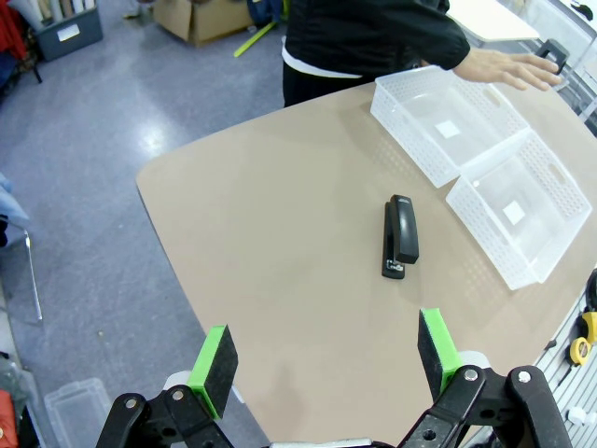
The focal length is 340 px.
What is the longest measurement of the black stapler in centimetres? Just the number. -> 11.8
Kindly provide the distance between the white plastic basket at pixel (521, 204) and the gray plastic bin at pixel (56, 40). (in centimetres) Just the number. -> 282.6
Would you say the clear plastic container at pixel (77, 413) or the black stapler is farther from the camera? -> clear plastic container
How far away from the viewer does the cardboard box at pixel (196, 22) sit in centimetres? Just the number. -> 181.5
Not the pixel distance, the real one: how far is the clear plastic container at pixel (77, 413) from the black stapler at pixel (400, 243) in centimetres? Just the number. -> 133.3
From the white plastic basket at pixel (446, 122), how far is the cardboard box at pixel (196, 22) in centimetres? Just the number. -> 188.5
